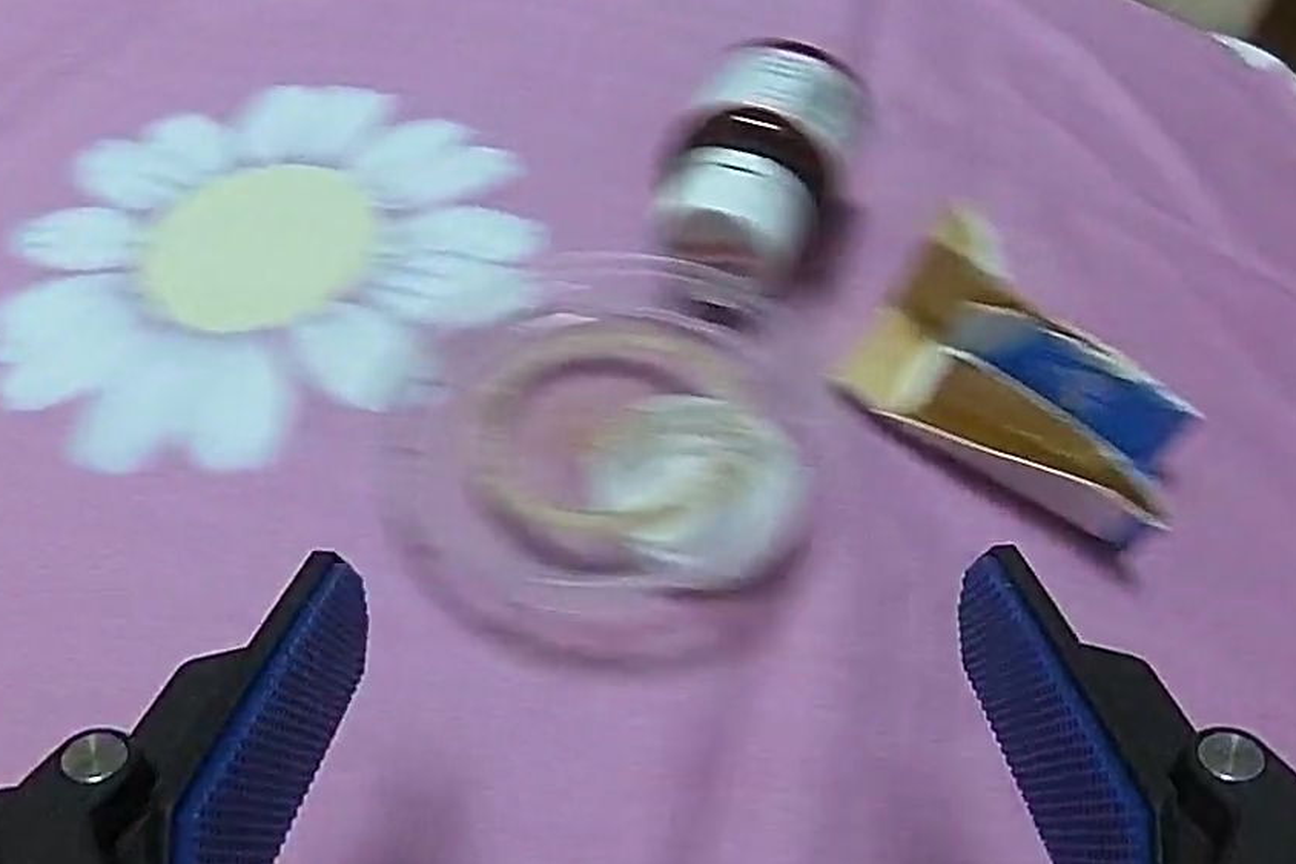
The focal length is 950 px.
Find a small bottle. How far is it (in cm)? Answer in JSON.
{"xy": [756, 161], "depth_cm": 21.7}
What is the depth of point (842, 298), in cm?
24.2
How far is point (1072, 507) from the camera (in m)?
0.197
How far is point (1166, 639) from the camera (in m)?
0.187
